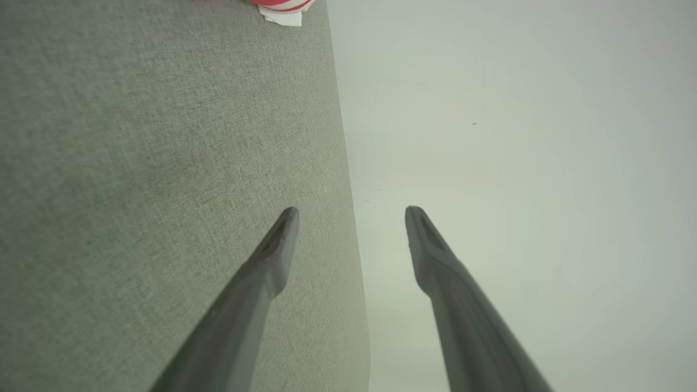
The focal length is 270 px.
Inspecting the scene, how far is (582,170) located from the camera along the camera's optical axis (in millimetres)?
544

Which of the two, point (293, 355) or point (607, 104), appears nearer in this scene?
point (293, 355)

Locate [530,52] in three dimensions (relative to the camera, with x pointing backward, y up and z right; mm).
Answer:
(-477, 291, 339)

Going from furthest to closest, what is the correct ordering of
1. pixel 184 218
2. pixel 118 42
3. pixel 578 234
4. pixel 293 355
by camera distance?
pixel 578 234
pixel 293 355
pixel 184 218
pixel 118 42

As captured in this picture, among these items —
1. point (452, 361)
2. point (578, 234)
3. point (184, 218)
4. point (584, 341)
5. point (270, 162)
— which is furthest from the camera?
point (584, 341)

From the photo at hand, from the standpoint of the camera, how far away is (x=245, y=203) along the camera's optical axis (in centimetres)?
17.7

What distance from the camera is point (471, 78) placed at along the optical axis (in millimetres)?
518

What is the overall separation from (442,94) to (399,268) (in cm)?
48.4

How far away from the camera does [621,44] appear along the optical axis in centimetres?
43.4

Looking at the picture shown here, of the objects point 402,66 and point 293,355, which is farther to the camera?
point 402,66

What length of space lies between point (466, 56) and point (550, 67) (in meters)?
0.16

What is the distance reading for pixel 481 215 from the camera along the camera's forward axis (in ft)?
2.11

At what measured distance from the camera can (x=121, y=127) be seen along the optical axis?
10.6 centimetres

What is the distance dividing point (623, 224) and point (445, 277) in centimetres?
76.6

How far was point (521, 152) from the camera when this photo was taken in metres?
0.56

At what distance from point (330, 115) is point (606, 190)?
621 mm

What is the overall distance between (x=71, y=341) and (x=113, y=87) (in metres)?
0.10

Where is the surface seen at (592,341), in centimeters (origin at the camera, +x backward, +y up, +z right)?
(-71.6, -38.2, 69.6)

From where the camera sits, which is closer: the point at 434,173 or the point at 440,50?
the point at 440,50

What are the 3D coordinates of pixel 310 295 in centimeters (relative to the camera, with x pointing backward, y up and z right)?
(-27.1, -9.1, -4.0)

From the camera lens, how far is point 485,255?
0.69 meters

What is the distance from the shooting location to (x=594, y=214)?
1.877ft

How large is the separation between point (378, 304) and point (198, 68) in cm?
84.9
